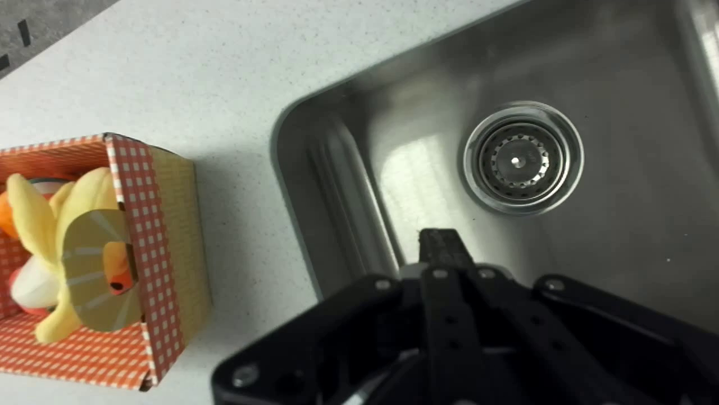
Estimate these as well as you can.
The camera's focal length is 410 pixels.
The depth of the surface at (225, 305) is 385 mm.
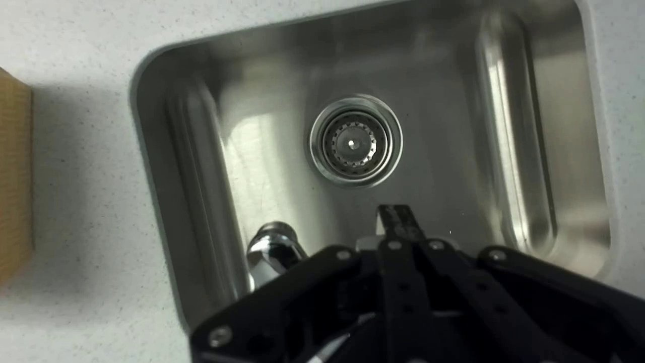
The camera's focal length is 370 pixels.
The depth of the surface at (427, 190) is 469 mm.
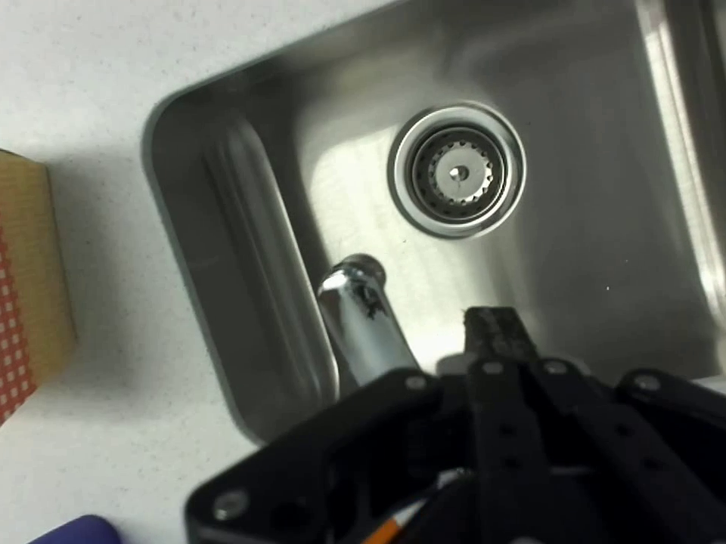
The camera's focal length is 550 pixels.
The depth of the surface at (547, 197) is 474 mm.
